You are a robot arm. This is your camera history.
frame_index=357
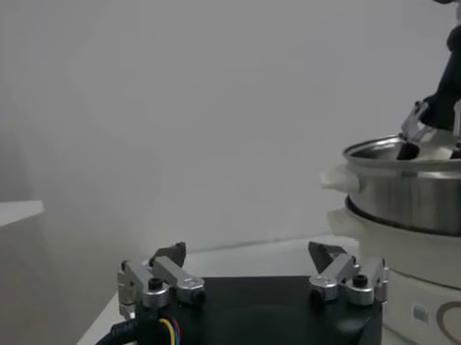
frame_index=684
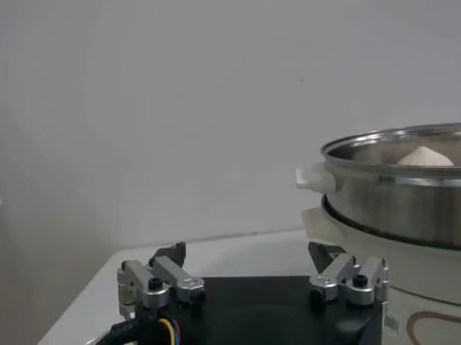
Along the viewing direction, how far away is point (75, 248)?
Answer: 74.7 cm
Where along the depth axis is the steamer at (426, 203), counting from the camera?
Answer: 26.0 cm
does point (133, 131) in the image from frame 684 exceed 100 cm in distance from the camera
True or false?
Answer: false
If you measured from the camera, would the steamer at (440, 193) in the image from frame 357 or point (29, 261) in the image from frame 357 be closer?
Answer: the steamer at (440, 193) in the image from frame 357
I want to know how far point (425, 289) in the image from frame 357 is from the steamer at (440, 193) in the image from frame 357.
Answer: 10.6 cm
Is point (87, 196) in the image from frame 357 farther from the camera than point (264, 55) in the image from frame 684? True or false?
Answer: true
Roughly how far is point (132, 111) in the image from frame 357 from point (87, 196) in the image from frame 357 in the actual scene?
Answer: 24.0 cm
